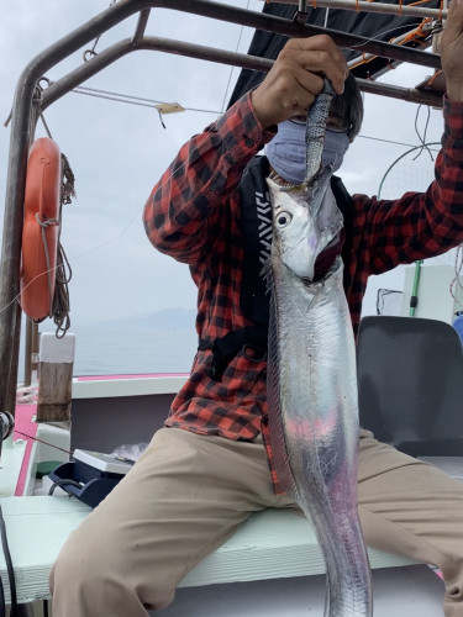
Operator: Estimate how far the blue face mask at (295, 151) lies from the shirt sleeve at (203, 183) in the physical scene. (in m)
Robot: 0.18
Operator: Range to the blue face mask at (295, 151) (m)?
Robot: 1.46
